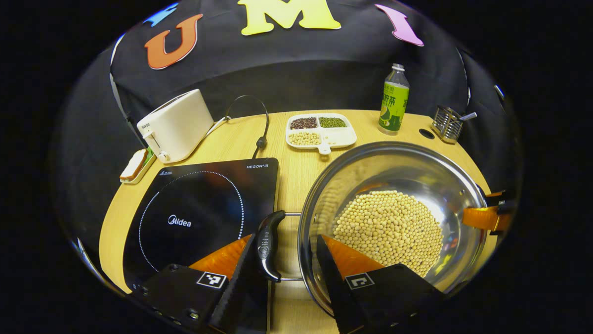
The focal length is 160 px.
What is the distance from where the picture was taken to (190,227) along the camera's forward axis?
150mm

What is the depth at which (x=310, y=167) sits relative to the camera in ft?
0.902

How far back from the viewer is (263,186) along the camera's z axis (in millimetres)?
197

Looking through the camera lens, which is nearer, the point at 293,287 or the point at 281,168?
the point at 293,287

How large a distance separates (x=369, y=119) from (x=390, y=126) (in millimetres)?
89

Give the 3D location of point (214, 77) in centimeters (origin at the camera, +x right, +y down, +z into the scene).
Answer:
(-28.8, -36.5, 42.2)

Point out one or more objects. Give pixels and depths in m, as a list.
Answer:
- induction cooktop (199, 210): 0.170 m
- pot (372, 165): 0.188 m

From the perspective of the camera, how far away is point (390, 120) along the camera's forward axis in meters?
0.303

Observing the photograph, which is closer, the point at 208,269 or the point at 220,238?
the point at 208,269

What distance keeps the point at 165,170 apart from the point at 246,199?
0.212 m

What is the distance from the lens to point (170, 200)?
7.14 inches

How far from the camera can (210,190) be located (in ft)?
0.641

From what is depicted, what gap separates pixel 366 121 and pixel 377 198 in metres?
0.269

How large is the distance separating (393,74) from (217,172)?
16.08 inches

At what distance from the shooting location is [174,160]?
31.3 centimetres

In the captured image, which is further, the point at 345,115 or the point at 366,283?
the point at 345,115

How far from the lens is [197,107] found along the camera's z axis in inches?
14.28

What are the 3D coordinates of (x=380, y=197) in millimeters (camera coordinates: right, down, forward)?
(120, 47, 198)
